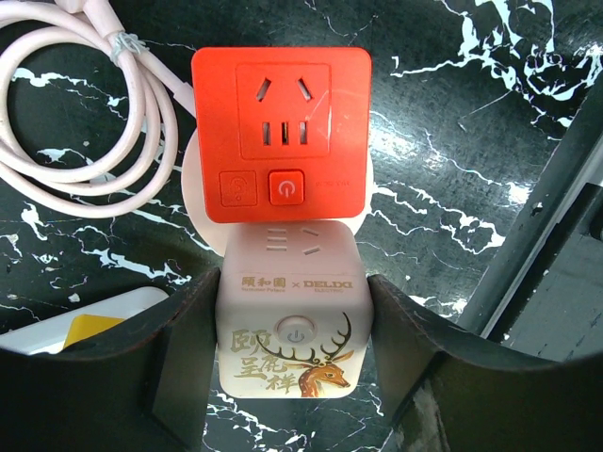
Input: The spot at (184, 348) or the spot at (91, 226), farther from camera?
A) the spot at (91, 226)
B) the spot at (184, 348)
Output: A)
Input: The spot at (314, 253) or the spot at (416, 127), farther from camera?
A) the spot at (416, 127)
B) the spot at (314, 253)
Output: A)
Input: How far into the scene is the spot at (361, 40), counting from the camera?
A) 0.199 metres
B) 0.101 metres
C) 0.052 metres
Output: A)
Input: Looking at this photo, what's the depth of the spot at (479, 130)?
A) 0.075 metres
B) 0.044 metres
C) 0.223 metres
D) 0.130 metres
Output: C)
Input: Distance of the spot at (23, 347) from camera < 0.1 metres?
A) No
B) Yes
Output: A)
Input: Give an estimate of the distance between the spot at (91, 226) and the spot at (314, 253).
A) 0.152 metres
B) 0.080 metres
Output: A)
